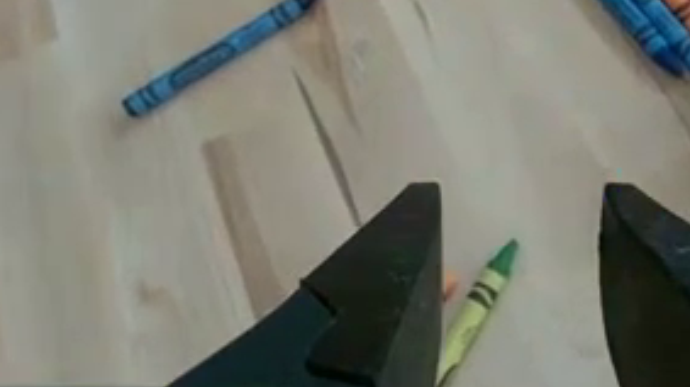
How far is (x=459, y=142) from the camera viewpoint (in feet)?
0.948

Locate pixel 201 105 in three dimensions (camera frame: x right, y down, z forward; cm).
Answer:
(-5.5, -3.5, 32.3)

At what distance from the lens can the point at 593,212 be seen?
0.874ft

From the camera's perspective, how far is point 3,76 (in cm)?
35.4

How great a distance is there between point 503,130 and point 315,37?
8.8 centimetres

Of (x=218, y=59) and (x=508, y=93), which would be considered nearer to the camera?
(x=508, y=93)

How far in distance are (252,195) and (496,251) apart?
9.3 centimetres

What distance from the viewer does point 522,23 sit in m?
0.299

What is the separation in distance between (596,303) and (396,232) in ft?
0.609

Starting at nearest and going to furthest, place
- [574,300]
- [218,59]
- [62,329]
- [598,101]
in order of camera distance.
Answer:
[574,300] < [598,101] < [62,329] < [218,59]

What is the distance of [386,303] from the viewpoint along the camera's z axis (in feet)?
0.241

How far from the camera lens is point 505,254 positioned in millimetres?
266

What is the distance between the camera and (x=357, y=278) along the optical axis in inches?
3.07

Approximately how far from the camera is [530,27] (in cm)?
29.8

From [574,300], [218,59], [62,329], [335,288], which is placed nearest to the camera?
[335,288]

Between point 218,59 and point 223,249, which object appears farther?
point 218,59

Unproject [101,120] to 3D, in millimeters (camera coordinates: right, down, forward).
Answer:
(-96, -30, 333)

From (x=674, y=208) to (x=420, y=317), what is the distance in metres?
0.208

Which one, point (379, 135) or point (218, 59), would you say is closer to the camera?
point (379, 135)

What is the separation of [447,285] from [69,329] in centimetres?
13.5

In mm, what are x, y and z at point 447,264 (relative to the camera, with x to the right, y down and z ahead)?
(36, 24, 274)

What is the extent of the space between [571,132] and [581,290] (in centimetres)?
5.7

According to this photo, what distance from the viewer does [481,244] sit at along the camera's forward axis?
0.273 meters
